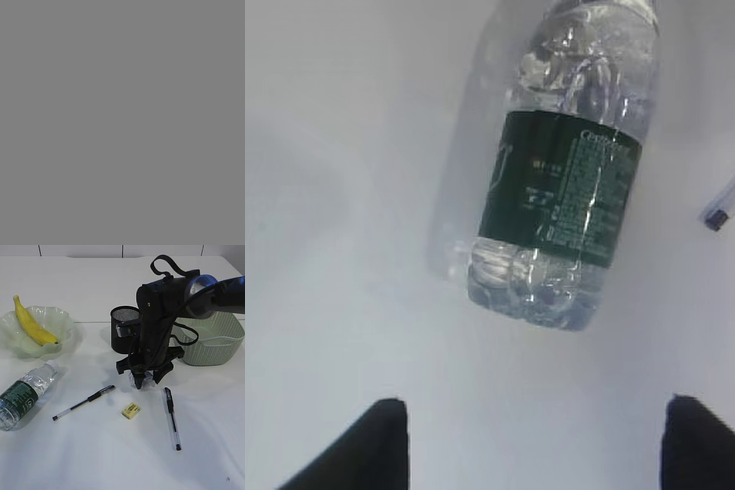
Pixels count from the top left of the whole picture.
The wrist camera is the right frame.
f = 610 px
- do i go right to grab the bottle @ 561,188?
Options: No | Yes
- Yes
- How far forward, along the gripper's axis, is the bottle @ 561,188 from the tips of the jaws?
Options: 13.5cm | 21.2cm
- 13.5cm
